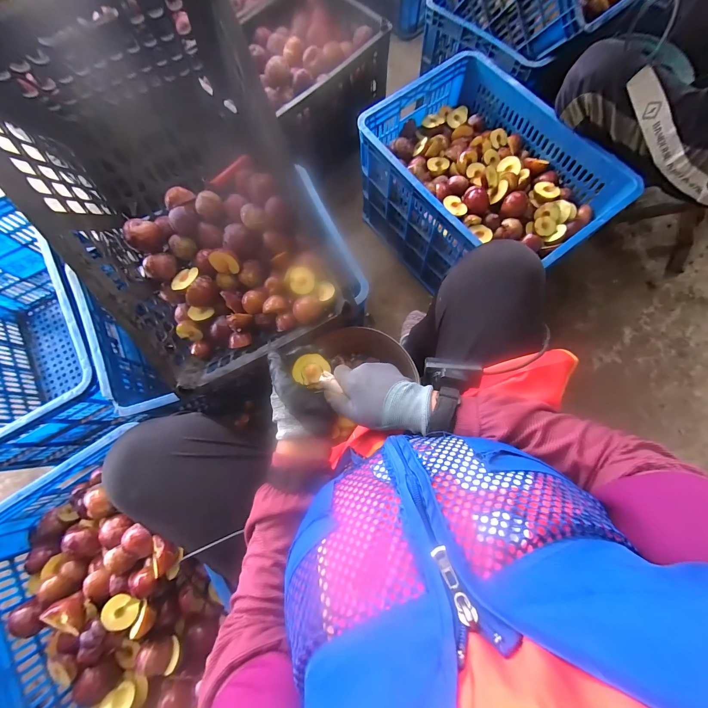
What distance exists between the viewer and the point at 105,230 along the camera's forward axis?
0.515 meters

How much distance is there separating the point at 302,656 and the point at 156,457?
32.3 centimetres

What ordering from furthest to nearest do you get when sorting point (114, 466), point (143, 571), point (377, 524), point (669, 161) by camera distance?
point (669, 161) > point (143, 571) > point (114, 466) > point (377, 524)

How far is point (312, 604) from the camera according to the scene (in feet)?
0.696

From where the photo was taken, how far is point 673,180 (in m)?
0.632

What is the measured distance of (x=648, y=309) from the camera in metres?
0.874

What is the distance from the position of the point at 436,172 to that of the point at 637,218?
61.6cm

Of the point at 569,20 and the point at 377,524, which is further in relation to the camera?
the point at 569,20

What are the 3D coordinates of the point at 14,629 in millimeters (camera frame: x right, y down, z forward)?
(-547, 445, 494)

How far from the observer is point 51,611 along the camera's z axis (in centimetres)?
47.1

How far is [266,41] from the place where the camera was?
855 mm

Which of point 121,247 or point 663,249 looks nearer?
point 121,247

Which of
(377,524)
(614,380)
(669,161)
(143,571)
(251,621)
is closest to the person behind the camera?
(377,524)

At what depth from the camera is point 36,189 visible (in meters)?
0.415

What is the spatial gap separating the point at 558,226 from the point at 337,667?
2.858 feet

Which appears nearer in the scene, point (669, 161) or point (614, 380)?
point (669, 161)

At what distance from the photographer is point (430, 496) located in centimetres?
23.0

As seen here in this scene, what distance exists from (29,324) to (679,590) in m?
1.250

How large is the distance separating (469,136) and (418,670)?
3.253 feet

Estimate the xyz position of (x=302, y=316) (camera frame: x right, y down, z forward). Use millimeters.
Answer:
(-93, -68, 557)

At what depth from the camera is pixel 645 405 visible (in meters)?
0.774

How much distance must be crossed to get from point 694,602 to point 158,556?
619 millimetres

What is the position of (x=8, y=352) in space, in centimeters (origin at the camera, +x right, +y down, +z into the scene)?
(-86.8, -0.5, 77.0)
